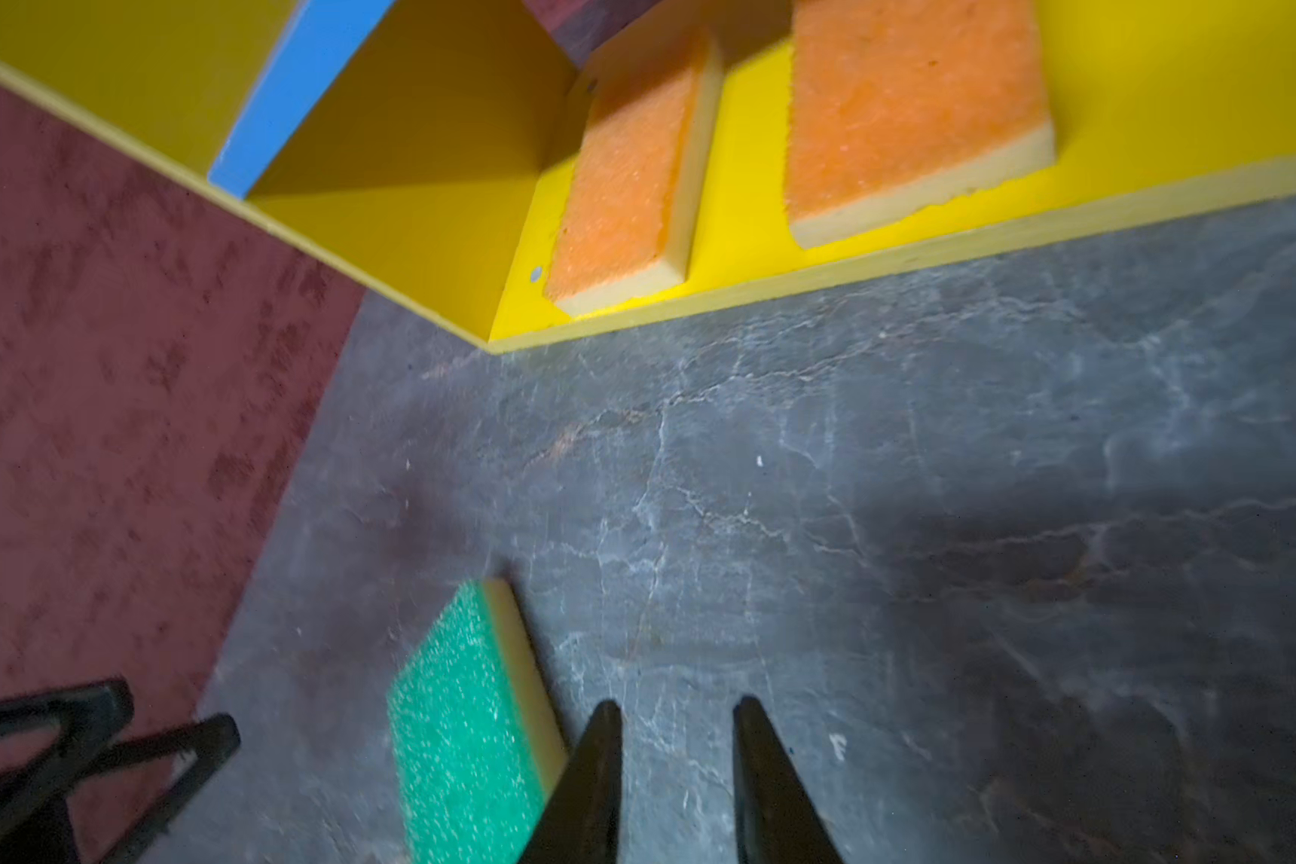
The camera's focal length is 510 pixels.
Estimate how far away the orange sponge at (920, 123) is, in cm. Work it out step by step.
Physical span ≈ 7.2 cm
Edges: (790, 123), (1051, 123)
Span in pixels = 1051 - 790 = 261 px
Depth = focal length * physical span / span in pixels = 510 * 7.2 / 261 = 14.1 cm
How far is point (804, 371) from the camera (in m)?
0.174
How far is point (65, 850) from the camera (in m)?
0.198
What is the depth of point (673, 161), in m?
0.206
